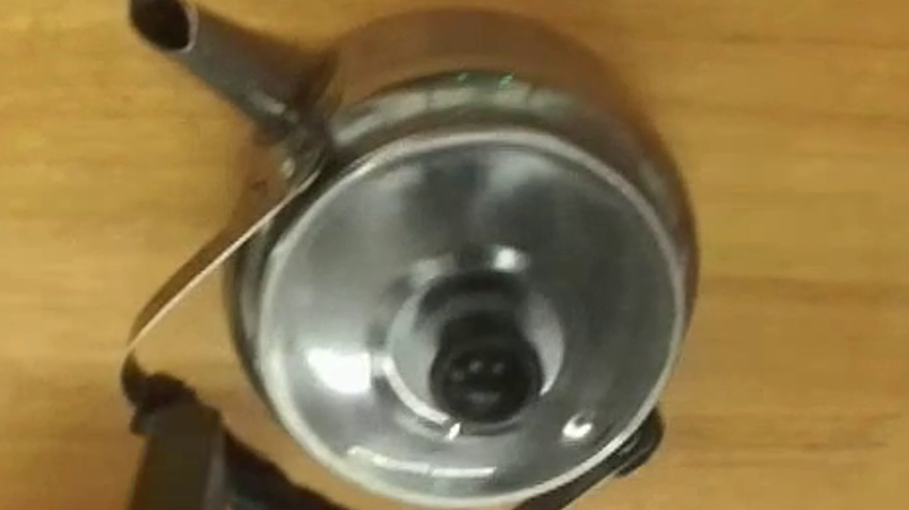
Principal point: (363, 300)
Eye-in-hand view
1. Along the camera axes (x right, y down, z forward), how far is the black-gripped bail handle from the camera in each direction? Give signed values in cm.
(-2.0, 5.2, 36.5)
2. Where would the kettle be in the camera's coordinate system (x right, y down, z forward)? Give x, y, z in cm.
(2.1, -1.3, 30.9)
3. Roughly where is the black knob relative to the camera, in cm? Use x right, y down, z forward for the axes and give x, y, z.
(2.8, 1.6, 31.3)
